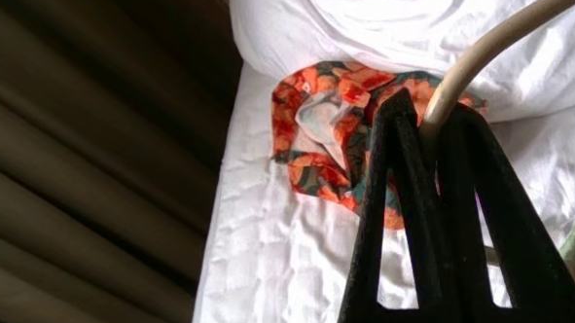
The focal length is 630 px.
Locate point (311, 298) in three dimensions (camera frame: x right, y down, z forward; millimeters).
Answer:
(39, 205, 955)

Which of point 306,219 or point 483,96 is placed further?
point 306,219

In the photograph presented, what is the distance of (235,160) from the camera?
125.8cm

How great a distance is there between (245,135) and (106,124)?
2.217 feet

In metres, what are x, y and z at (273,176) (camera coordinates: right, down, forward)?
(-0.021, 0.026, 1.160)

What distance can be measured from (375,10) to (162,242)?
3.528 feet

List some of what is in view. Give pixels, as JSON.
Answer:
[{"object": "cream wire hanger", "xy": [538, 10]}]

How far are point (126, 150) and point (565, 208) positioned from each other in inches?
52.53

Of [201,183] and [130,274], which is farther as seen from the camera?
[201,183]

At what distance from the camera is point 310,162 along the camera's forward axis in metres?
1.071

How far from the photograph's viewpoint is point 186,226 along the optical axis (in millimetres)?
1875

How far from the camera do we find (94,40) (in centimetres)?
185.5

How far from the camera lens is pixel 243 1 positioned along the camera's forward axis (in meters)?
1.261

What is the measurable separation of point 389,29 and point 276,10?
288 mm

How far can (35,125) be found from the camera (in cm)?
166.1

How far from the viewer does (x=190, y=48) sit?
2.101 metres

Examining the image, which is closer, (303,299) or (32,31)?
(303,299)

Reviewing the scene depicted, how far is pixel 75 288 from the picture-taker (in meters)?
1.603
